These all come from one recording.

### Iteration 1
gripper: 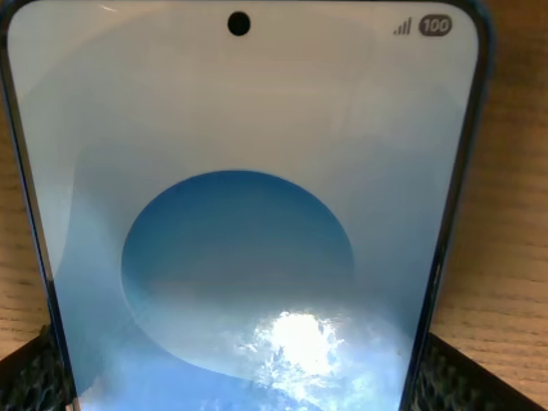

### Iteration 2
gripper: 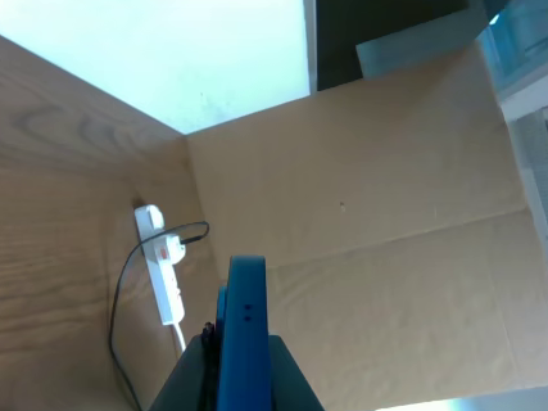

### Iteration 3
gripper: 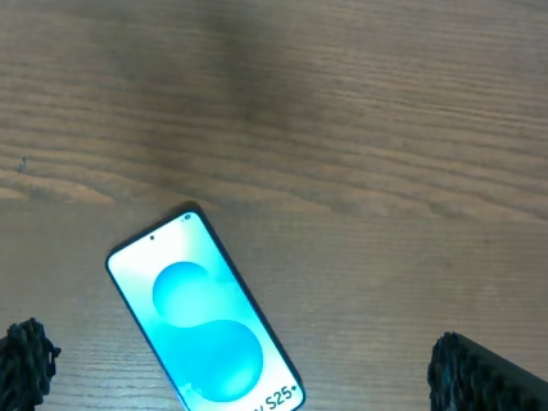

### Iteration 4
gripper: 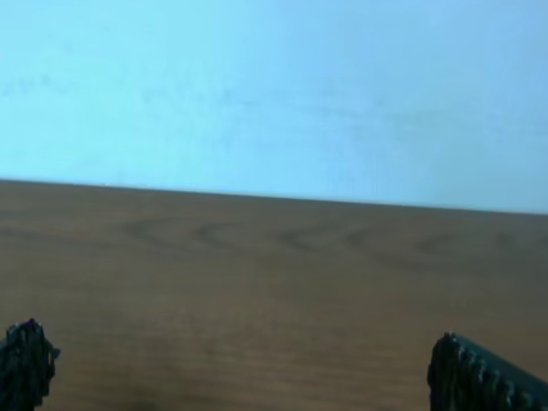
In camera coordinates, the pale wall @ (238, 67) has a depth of 519 mm.
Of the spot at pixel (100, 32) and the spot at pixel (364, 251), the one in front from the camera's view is the spot at pixel (100, 32).
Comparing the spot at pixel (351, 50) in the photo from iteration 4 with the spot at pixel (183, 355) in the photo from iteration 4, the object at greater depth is the spot at pixel (351, 50) in the photo from iteration 4.
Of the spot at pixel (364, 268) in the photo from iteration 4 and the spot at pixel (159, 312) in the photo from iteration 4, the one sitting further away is the spot at pixel (364, 268) in the photo from iteration 4.
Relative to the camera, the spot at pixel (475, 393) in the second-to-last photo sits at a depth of 86 mm.
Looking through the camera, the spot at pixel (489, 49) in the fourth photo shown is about 571 mm away.
